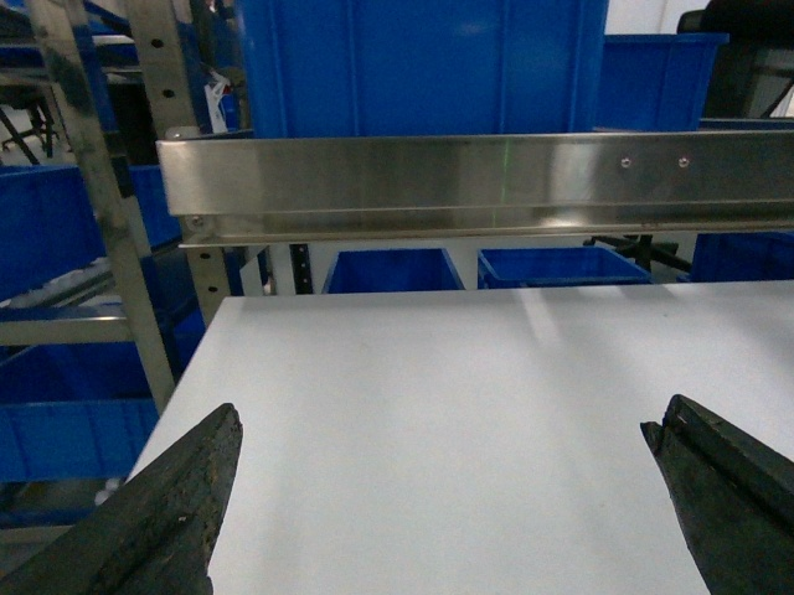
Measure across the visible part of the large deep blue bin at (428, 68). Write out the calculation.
True span ≈ 32.0 cm
Edge pixels: (246, 68), (599, 68)
Span in the image = 599 - 246 = 353 px
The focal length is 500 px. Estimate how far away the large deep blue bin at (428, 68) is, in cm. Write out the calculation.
Distance = focal length · true span / span in the image = 500 · 32.0 / 353 = 45.3 cm
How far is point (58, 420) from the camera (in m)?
0.907
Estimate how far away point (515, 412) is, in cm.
40.9
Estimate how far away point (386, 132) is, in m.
0.470
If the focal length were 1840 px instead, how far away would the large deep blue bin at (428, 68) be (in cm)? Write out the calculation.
Distance = focal length · true span / span in the image = 1840 · 32.0 / 353 = 166.8 cm
